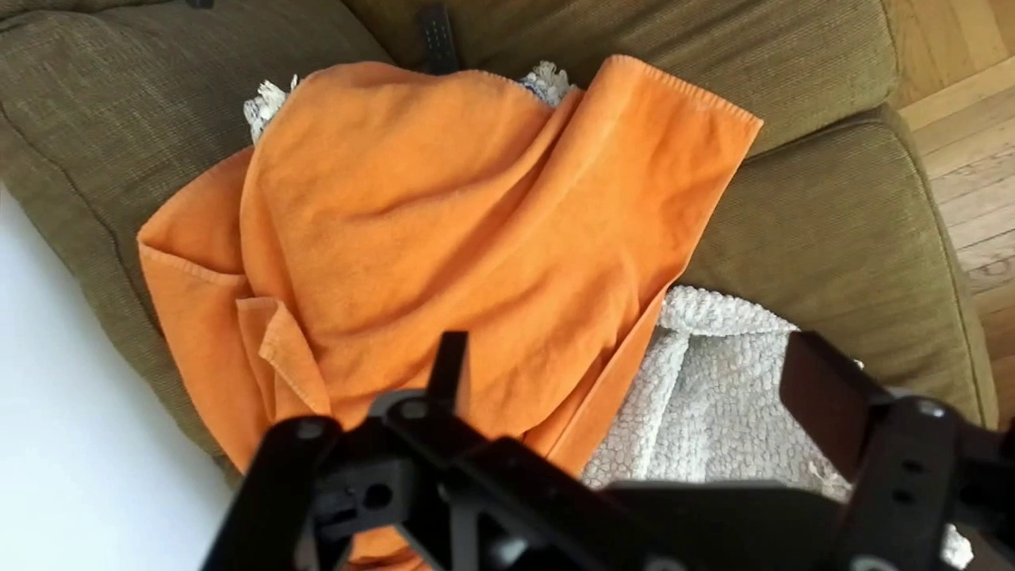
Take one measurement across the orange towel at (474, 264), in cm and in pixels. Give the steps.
Physical span ≈ 64.7 cm
Edges: (139, 261), (686, 266)
Span in pixels = √((686 - 139)² + (266 - 261)²) = 547 px
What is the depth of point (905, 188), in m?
0.748
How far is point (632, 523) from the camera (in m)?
0.076
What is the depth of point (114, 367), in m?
0.728
